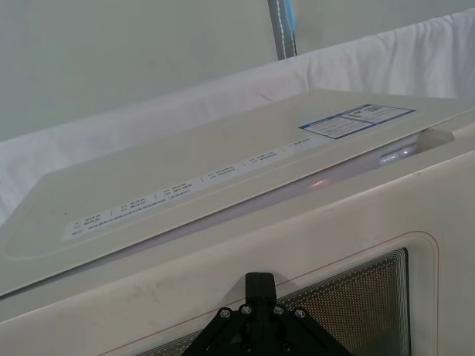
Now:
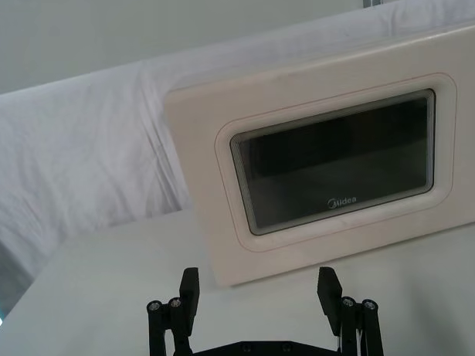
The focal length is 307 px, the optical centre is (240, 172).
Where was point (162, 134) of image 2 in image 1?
hidden
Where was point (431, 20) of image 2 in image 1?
[347, 73]
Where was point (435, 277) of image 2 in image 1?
out of view
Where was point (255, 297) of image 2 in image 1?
out of view
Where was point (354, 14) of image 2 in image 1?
[267, 70]
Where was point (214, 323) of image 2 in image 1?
out of view
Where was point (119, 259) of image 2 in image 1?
out of view
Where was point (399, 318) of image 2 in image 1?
out of view
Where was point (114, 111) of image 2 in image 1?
out of view
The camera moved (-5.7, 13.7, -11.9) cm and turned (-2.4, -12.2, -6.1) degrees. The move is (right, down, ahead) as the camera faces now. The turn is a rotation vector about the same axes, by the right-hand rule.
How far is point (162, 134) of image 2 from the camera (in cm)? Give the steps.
Same point in image 1: hidden, so can't triangulate
Depth by eye ≈ 65.2 cm
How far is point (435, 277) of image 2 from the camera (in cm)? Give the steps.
Same point in image 1: out of view, so can't triangulate
Depth by eye ≈ 34.0 cm
